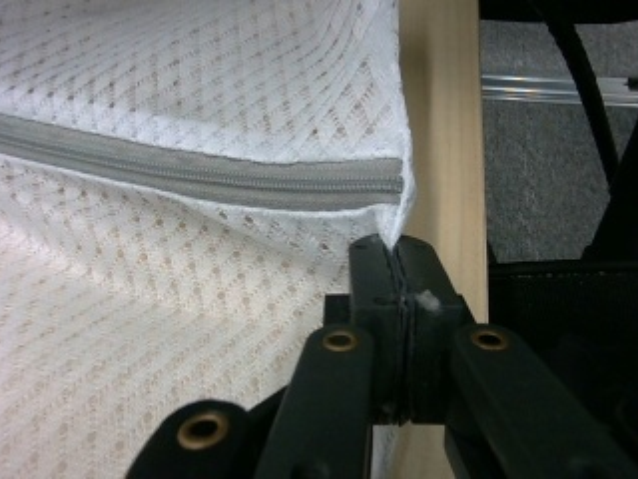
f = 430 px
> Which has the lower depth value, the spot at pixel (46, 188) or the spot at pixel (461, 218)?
Should be the spot at pixel (461, 218).
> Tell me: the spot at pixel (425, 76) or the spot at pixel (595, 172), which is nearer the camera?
Looks like the spot at pixel (425, 76).
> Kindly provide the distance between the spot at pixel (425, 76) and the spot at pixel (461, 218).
My estimate is 0.067 m.
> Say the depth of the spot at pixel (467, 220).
Roughly 0.130 m.
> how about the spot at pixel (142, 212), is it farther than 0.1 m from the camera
Yes
